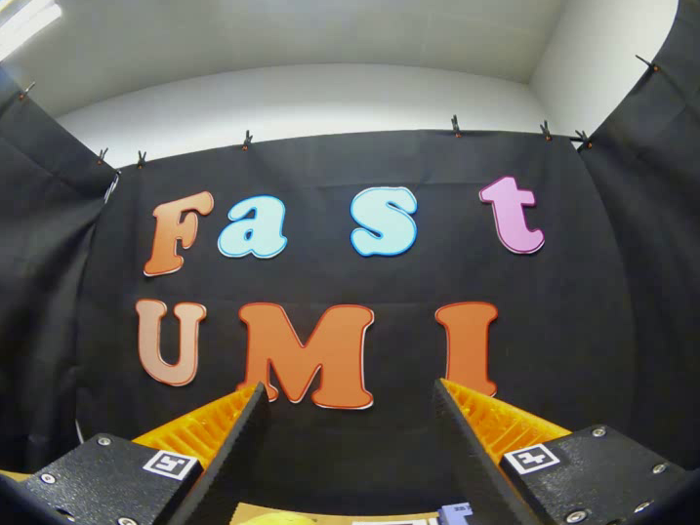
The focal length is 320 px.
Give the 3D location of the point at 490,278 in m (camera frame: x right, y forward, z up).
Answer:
(0.412, 0.877, -0.057)

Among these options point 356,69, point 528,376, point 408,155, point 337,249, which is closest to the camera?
point 528,376

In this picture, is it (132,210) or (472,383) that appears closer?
(472,383)

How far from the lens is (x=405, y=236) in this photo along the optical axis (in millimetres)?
971

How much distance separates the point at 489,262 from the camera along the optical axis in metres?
0.901

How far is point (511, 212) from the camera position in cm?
98.1

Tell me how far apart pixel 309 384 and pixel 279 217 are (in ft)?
2.075

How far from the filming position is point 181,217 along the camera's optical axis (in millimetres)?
1157

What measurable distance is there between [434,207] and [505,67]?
228.3cm

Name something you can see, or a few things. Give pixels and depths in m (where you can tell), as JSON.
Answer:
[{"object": "white ceiling", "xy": [302, 15], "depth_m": 1.683}, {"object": "small square marker", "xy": [171, 463]}]

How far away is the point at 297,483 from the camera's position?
2.160ft

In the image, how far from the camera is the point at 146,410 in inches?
32.76

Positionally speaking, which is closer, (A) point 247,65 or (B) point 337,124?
(B) point 337,124

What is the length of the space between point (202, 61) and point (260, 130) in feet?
4.269

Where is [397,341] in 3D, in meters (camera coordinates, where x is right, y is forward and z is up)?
(0.127, 0.822, -0.240)

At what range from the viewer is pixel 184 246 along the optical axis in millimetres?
1087

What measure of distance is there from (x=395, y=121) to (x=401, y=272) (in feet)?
4.381

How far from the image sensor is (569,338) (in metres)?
0.755
